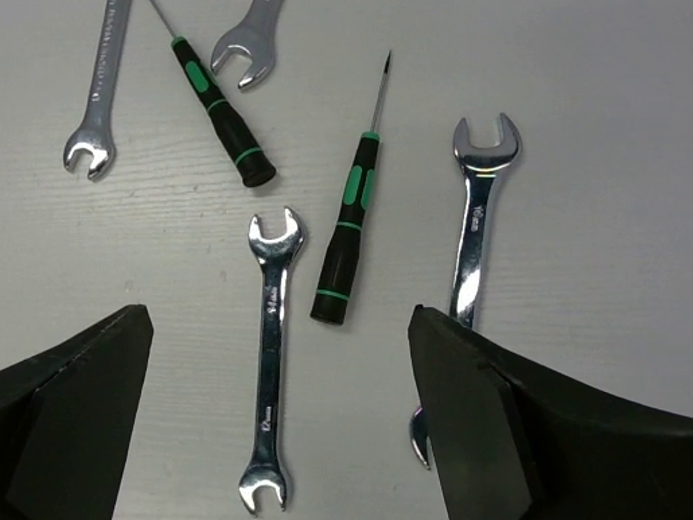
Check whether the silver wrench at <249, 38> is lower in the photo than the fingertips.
No.
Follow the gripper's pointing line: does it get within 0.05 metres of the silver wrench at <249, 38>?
Yes.
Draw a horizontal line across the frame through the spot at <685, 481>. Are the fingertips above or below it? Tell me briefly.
The fingertips appear above the spot at <685, 481> in the frame.
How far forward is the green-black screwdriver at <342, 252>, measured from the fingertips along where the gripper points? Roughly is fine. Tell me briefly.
Around 0.08 metres to go.
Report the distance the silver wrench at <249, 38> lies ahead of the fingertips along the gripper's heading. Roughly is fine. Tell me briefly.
0.19 metres more.
